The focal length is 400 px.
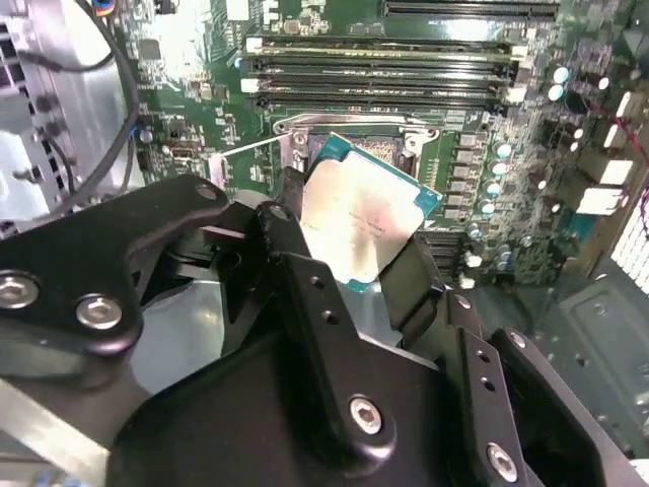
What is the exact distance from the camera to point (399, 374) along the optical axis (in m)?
0.084

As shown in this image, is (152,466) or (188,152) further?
(188,152)

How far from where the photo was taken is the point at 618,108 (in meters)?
0.225

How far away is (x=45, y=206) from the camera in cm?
19.5

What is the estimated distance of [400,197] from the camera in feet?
0.468

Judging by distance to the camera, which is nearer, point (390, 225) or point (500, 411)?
point (500, 411)

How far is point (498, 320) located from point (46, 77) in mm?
343

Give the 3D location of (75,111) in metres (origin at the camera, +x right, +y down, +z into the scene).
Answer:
(-0.165, -0.087, 0.266)

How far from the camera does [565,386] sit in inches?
4.00

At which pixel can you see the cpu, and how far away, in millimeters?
[360, 218], 150 millimeters

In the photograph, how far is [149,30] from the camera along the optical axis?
22.6 centimetres

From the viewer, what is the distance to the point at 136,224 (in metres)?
0.081

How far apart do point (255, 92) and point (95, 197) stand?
15.5 cm

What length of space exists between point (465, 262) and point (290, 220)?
0.680 feet

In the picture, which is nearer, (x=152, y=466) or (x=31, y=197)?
(x=152, y=466)

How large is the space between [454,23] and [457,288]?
184 mm

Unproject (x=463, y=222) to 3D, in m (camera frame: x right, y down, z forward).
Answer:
(0.101, -0.013, 0.287)

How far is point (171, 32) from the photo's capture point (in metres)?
0.226
